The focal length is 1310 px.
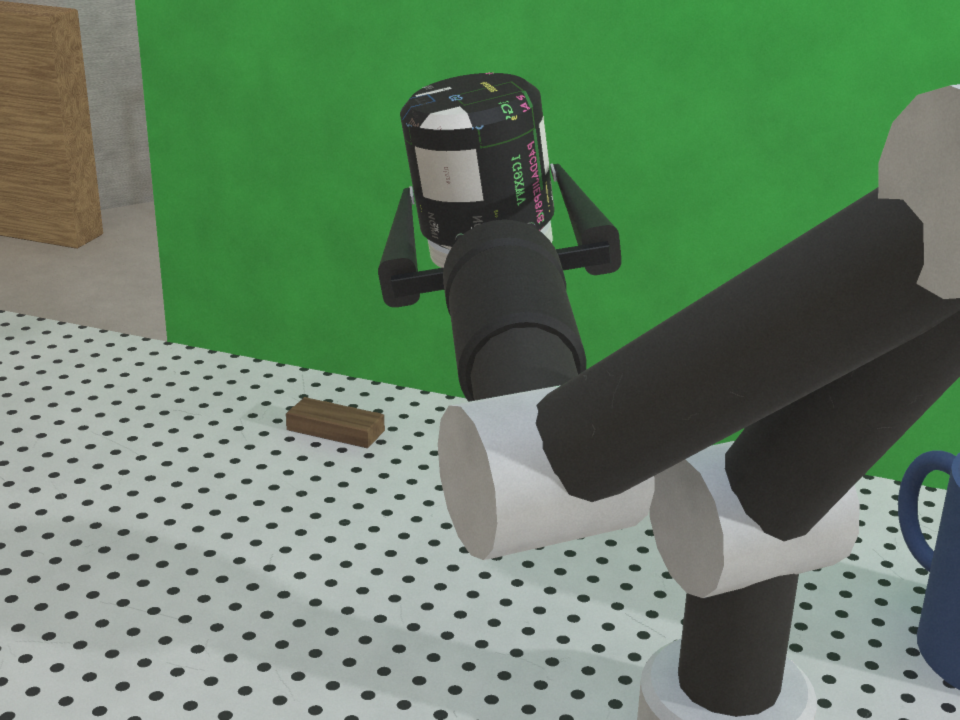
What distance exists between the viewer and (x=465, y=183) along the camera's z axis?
712mm

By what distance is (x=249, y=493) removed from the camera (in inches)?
30.03

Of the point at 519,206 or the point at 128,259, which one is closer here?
the point at 519,206

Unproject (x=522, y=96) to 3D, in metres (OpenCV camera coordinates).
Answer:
(0.023, -0.143, 0.711)

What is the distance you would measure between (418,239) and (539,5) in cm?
23.1

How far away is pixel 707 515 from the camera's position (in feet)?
1.642

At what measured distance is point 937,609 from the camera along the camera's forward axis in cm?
62.3

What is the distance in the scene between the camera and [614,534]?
28.82 inches

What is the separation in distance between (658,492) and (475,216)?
0.241 metres

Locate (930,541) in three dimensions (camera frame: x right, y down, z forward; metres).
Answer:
(0.252, 0.101, 0.732)

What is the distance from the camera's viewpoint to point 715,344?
0.411 meters

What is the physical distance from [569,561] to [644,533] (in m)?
0.052

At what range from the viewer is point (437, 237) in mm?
740

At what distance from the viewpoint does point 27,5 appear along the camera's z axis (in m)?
2.814

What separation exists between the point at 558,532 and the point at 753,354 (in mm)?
108

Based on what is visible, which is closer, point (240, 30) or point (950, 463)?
point (950, 463)

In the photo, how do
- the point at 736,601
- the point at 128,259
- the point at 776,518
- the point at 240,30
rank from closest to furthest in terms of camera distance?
the point at 776,518, the point at 736,601, the point at 240,30, the point at 128,259

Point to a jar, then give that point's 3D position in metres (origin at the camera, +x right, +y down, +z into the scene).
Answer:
(477, 156), at (-0.001, -0.109, 0.704)
